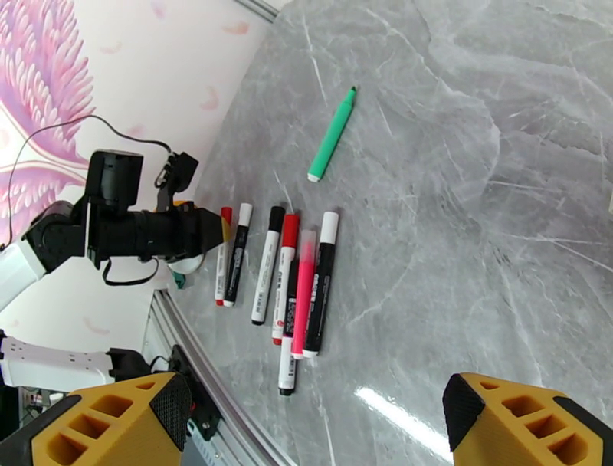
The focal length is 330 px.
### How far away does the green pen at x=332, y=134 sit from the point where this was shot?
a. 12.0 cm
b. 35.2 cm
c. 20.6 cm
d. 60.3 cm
b

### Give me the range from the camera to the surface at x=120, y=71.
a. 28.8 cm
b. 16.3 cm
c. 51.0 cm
c

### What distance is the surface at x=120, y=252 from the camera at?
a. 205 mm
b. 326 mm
b

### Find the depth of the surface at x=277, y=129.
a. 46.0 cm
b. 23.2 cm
a

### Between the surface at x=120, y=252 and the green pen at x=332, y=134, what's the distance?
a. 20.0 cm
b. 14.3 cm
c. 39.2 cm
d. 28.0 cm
d

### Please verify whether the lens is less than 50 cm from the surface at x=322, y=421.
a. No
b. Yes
b

